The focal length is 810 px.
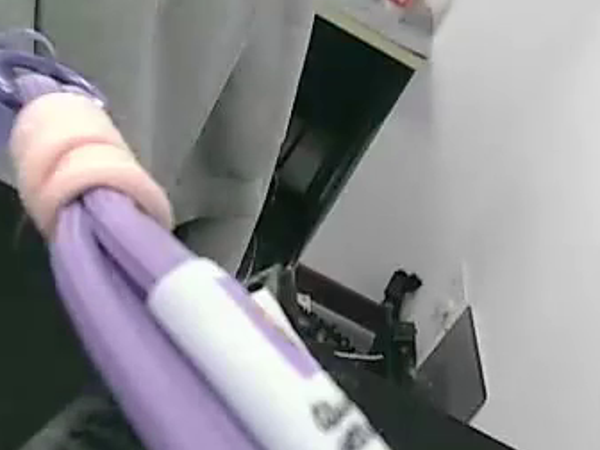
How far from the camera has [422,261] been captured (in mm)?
1898

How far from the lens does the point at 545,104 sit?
155.2cm

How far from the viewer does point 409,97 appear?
1.984m

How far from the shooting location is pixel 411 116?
78.54 inches

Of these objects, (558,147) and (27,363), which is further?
(558,147)

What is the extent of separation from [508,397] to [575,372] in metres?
0.165

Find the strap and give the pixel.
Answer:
(127, 300)

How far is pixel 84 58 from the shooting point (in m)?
0.609

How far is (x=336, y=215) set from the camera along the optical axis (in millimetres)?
2162

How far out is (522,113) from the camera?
5.395 feet

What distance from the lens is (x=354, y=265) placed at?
7.221 feet

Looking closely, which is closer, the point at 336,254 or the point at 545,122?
the point at 545,122

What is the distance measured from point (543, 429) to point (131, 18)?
77.5 centimetres

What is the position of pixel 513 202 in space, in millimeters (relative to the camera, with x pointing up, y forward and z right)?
(41, 1499, 401)

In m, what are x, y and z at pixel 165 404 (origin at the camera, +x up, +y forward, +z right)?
(-0.020, 0.094, -0.015)

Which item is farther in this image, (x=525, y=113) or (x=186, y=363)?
(x=525, y=113)

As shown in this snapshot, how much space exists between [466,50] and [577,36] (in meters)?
0.423

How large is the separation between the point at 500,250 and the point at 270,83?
73.9cm
